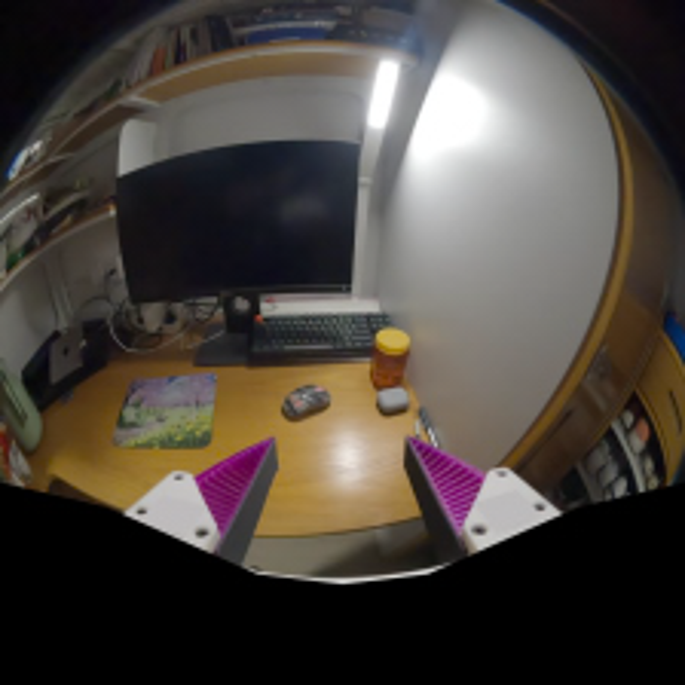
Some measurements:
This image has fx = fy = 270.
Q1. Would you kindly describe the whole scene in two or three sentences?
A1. A wide-angle view shows a desk with a switched-off monitor, a black keyboard, a mouse, a floral mouse mat and an orange container with a yellow lid. Shelves holding books and other items run above and to the left, and a plain pale panel stands on the right. Two gripper fingers with purple ridged inner surfaces reach in from the bottom.

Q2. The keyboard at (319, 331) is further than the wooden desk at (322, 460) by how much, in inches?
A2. 8.7

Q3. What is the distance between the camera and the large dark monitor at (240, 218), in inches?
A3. 18.5

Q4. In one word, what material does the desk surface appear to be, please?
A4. Wood

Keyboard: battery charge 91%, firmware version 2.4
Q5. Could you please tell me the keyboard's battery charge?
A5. 91%

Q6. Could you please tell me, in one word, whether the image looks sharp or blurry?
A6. Blurry

